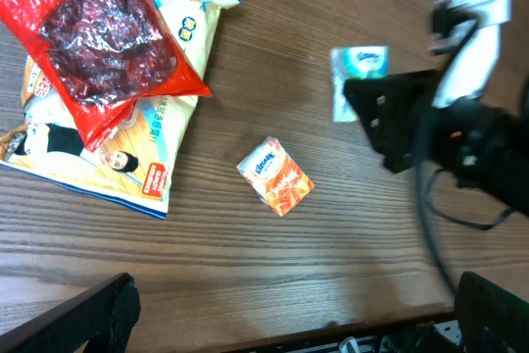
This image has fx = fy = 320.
The arm nudges the orange Kleenex pack directly toward the red pouch. In which image direction does the orange Kleenex pack move, right or left?

left

In this photo, which edge of the red pouch faces toward the orange Kleenex pack: left or right?

right

Flicking between left and right images of a stereo camera here, which would appear to jump less: the red pouch or the orange Kleenex pack?

the orange Kleenex pack

